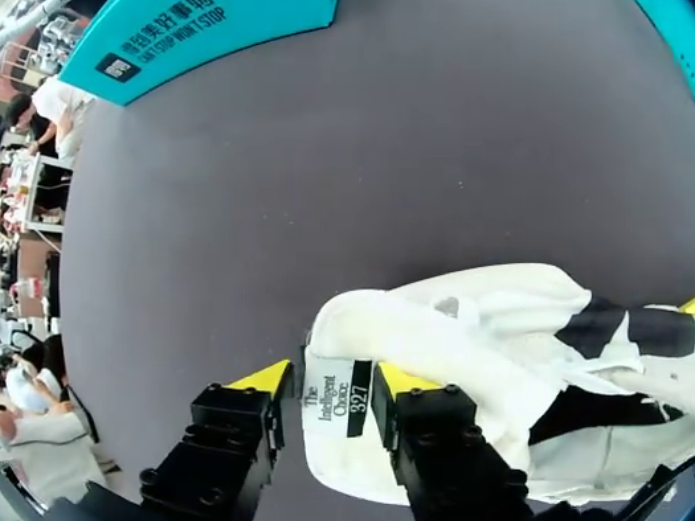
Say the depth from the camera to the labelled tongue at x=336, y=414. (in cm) 10.8 centimeters
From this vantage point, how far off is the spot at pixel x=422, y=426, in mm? 69 millimeters
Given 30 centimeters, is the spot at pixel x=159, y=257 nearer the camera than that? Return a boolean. True
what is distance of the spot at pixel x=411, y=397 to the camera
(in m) 0.082 meters
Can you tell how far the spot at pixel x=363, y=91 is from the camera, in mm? 168 millimeters
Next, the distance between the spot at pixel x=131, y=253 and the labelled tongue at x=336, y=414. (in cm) 27.7 centimeters
